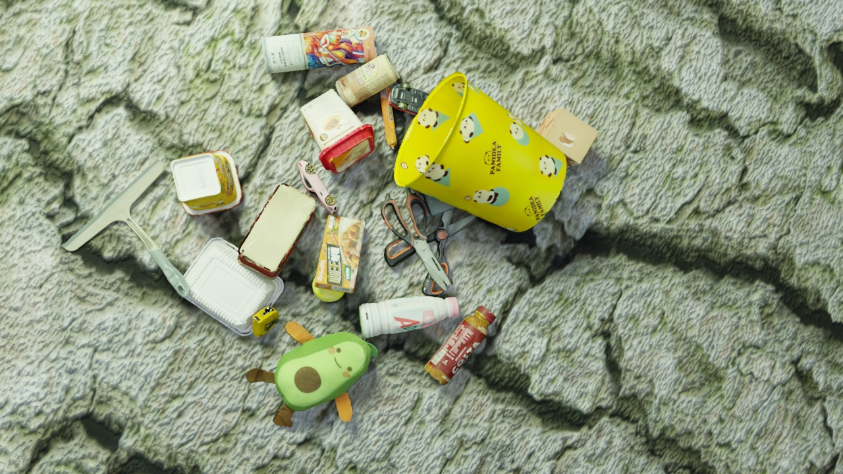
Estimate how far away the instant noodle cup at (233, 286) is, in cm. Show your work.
Opposite edges: (199, 252), (272, 304)
True span ≈ 17.3 cm
Span in the image = √((272 - 199)² + (304 - 252)²) = 90 px
Focal length ≈ 600 px
Depth = focal length × true span / span in the image = 600 × 17.3 / 90 = 115.3 cm
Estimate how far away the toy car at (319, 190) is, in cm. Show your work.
Opposite edges: (299, 160), (333, 214)
True span ≈ 12.5 cm
Span in the image = √((333 - 299)² + (214 - 160)²) = 64 px
Depth = focal length × true span / span in the image = 600 × 12.5 / 64 = 117.2 cm
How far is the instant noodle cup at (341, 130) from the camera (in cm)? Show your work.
Opposite edges: (317, 96), (356, 161)
True span ≈ 14.7 cm
Span in the image = √((356 - 317)² + (161 - 96)²) = 76 px
Depth = focal length × true span / span in the image = 600 × 14.7 / 76 = 116.1 cm
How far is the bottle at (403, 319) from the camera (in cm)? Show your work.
Opposite edges: (360, 321), (458, 306)
True span ≈ 19.9 cm
Span in the image = √((458 - 360)² + (321 - 306)²) = 99 px
Depth = focal length × true span / span in the image = 600 × 19.9 / 99 = 120.6 cm
